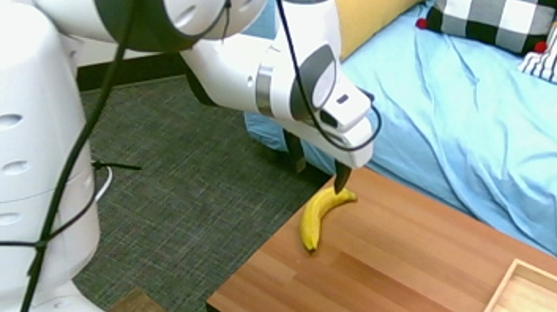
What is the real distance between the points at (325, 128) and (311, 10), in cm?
20.3
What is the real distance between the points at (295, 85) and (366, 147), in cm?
19.8
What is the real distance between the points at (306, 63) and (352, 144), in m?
0.173
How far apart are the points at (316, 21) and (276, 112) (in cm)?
12.4
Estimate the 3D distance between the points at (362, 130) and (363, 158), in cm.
4.8
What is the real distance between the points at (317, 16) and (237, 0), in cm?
25.2
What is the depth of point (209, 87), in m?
0.802
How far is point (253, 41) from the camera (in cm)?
79.0
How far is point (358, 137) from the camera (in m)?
0.906
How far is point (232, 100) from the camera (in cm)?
80.6
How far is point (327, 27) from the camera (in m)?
0.808
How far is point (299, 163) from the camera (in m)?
1.070
